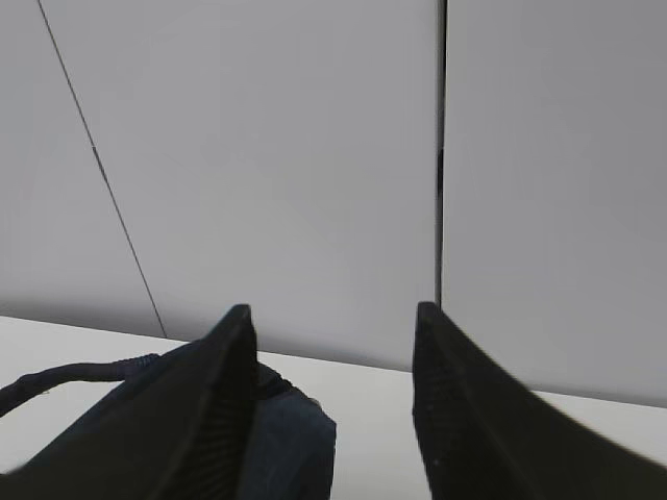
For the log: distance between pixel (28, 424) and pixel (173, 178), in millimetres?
331
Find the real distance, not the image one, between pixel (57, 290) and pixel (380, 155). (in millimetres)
520
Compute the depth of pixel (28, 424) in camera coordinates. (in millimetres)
577
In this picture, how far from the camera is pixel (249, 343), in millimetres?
110
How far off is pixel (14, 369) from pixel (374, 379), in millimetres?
457
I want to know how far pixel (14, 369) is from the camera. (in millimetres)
651
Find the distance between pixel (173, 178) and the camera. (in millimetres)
515
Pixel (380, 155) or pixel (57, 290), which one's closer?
pixel (380, 155)
